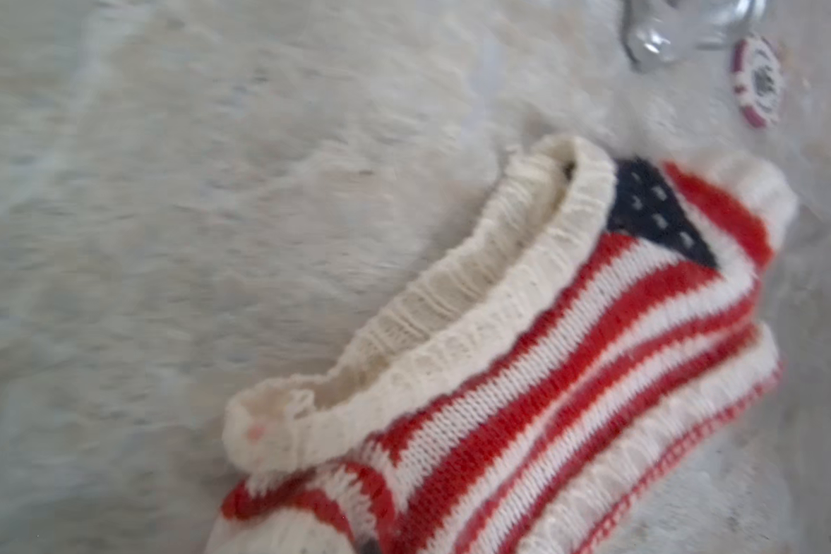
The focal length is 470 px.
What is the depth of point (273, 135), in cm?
11.3
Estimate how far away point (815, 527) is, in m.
0.222
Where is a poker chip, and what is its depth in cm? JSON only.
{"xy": [757, 80], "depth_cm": 21.5}
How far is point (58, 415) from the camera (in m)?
0.091
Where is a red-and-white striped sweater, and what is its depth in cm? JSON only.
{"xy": [537, 369], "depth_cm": 11.9}
